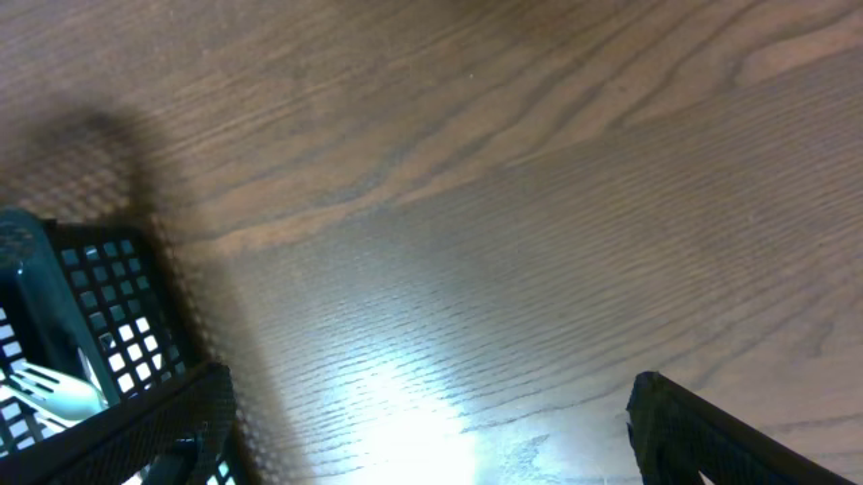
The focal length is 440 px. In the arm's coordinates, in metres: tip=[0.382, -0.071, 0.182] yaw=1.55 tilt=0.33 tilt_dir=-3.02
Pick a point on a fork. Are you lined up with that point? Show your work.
Fork: at (64, 396)
Where the gripper would land: (443, 265)
Gap right in the picture: about -0.248 m
Gap up in the picture: about -0.088 m
Picture right, in the arm's axes = (cos(yaw), sin(yaw)) = (cos(1.55), sin(1.55)) = (0.021, 1.000)
Picture up, in the arm's axes = (-sin(yaw), cos(yaw)) = (-1.000, 0.021)
Move = gap right * picture right + gap up * picture up = -0.248 * (0.021, 1.000) + (-0.088) * (-1.000, 0.021) = (0.083, -0.250) m
New position = tip + move = (0.382, -0.071) + (0.083, -0.250) = (0.465, -0.321) m
Length of the move = sqrt(0.083^2 + (-0.250)^2) = 0.263 m
Lined up (within 0.02 m)? 0.263 >= 0.02, so no
